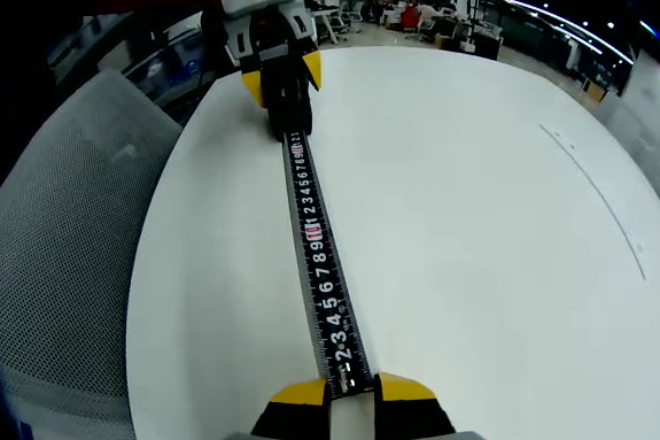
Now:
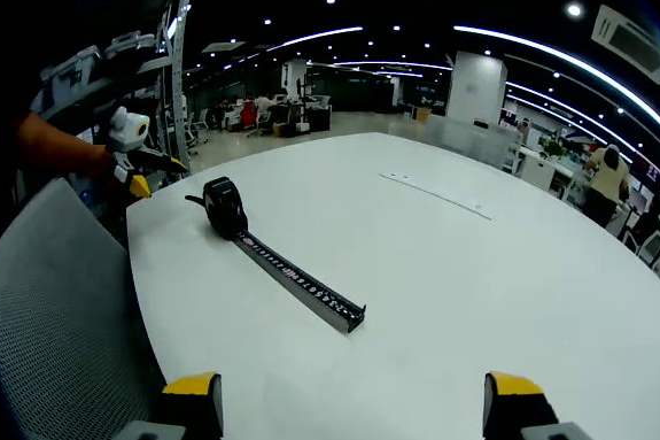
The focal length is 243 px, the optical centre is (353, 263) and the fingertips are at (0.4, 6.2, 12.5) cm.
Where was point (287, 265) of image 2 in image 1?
[320, 216]
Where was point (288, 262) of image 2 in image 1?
[324, 210]
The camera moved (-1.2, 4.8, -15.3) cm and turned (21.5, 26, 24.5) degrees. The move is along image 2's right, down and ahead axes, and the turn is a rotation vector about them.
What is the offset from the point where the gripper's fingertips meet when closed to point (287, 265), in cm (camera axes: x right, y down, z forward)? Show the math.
Same point in image 1: (320, 216)
Lens distortion: small
Corrected for the turn = (320, 216) rotated by (-21.5, -26, -24.5) degrees = (192, 357)
Parallax in x = 192 − 287 = -95 px
Pixels from centre = 192 − 353 = -161 px
Depth = (focal length × move right − pixels from centre × move ahead) / parallax = (243 × (-1.2) − (-161) × (-15.3)) / (-95) = (-291.6 − 2463.3) / (-95) = -2754.9 / (-95) = 29.0 cm
Right of the camera ≈ -8.1 cm
Down from the camera ≈ 0.3 cm
From the fingertips = (right, down, depth) − fingertips = (-8.1, 0.3, 29.0) − (0.4, 6.2, 12.5) = (-8.5, -5.9, 16.5) cm
Between the fingers? no
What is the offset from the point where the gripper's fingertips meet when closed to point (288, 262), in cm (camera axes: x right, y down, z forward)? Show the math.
Same point in image 1: (324, 210)
Lens distortion: small
Corrected for the turn = (324, 210) rotated by (-21.5, -26, -24.5) degrees = (195, 347)
Parallax in x = 195 − 288 = -93 px
Pixels from centre = 195 − 353 = -158 px
Depth = (focal length × move right − pixels from centre × move ahead) / parallax = (243 × (-1.2) − (-158) × (-15.3)) / (-93) = (-291.6 − 2417.4) / (-93) = -2709 / (-93) = 29.1 cm
Right of the camera ≈ -8.0 cm
Down from the camera ≈ -0.1 cm
From the fingertips = (right, down, depth) − fingertips = (-8.0, -0.1, 29.1) − (0.4, 6.2, 12.5) = (-8.4, -6.3, 16.6) cm
Between the fingers? no
